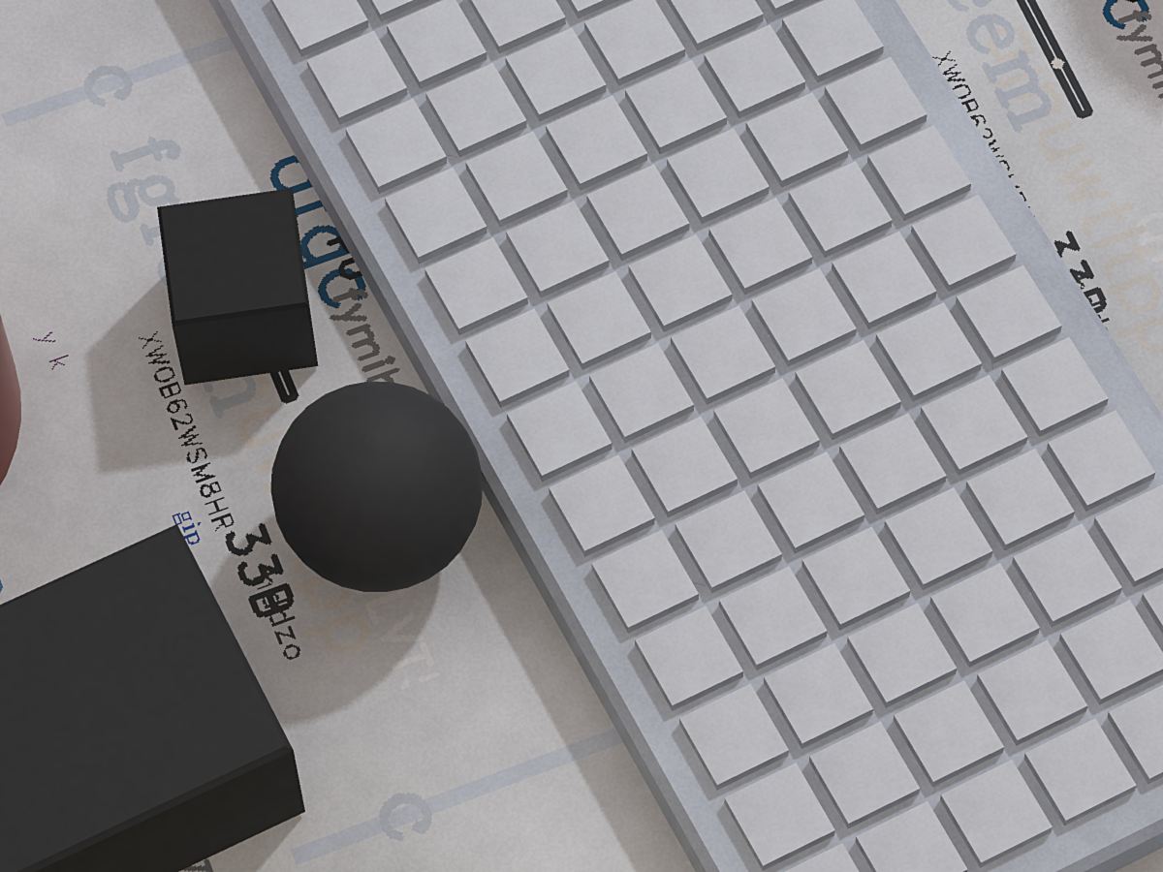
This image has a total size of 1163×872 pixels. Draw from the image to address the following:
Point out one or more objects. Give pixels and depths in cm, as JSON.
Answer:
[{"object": "block", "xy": [236, 286], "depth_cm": 88.0}]

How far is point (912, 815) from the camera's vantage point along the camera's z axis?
83.9 cm

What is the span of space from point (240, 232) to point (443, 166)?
4.9cm

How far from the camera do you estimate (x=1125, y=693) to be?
85.3cm

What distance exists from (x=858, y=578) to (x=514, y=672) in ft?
0.239

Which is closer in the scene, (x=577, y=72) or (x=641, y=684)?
(x=641, y=684)

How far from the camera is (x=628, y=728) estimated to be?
85.3 centimetres

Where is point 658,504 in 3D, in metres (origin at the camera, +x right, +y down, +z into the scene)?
(0.016, 0.014, 0.873)

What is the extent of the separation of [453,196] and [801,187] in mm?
73

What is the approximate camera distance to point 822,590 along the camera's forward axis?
861mm

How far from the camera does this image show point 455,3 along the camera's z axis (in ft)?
3.026

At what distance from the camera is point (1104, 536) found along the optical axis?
0.867 m

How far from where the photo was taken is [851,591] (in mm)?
860

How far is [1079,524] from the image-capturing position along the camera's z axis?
870mm

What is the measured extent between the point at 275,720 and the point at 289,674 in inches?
1.66

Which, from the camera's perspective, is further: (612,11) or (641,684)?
(612,11)

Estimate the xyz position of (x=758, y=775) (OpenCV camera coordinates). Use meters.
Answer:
(0.035, 0.067, 0.846)

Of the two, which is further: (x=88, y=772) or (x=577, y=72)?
(x=577, y=72)
